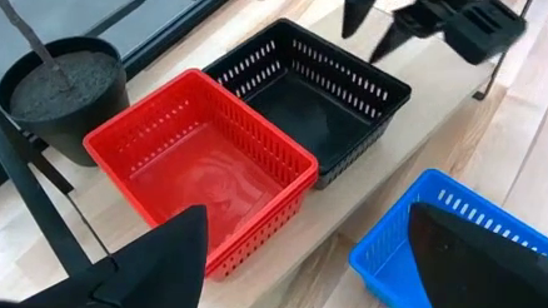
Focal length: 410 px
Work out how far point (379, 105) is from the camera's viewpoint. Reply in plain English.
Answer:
Approximately 368 millimeters.
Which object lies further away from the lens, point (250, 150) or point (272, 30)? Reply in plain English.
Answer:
My answer is point (272, 30).
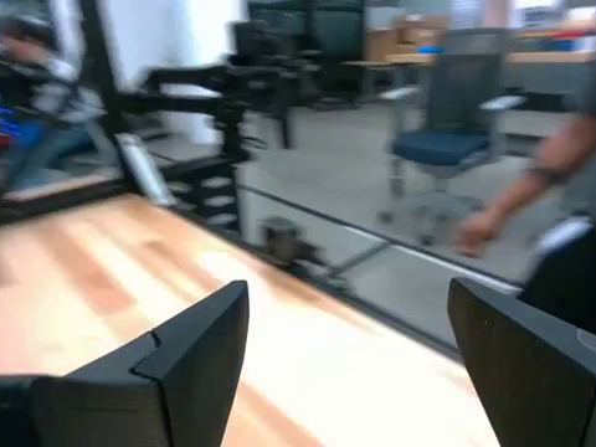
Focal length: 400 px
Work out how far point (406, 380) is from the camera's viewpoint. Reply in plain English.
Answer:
Approximately 317 millimeters.
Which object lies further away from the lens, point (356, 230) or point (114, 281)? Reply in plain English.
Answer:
My answer is point (356, 230).
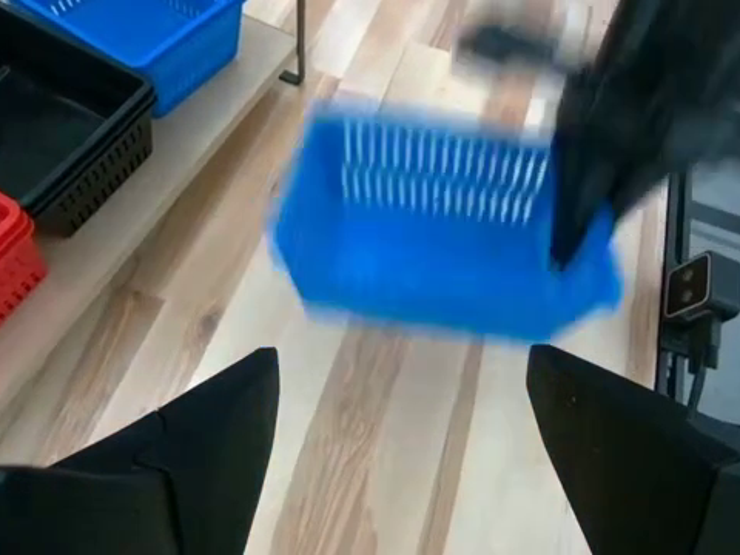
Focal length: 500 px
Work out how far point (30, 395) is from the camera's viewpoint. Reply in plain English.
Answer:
Approximately 324 millimeters.
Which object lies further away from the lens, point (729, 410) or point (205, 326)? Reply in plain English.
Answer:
My answer is point (729, 410).
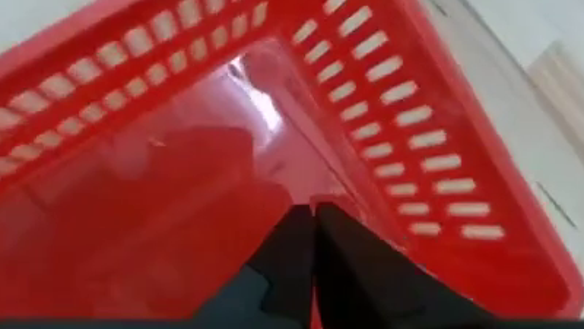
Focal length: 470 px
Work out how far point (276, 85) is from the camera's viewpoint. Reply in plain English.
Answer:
Approximately 173 millimeters.
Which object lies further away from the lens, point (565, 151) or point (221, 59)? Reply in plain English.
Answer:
My answer is point (565, 151).
